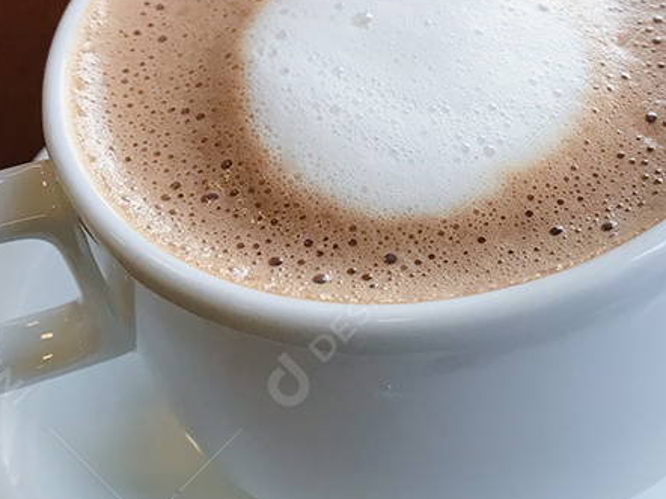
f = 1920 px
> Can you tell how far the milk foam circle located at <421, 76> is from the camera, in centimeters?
22.2 centimeters
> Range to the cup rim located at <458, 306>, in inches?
7.7 inches
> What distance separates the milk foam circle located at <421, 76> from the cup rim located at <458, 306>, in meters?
0.036 meters
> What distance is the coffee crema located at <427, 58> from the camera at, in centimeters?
22.4 centimeters
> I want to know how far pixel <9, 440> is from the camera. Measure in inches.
9.0 inches
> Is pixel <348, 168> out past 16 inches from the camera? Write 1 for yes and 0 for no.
0
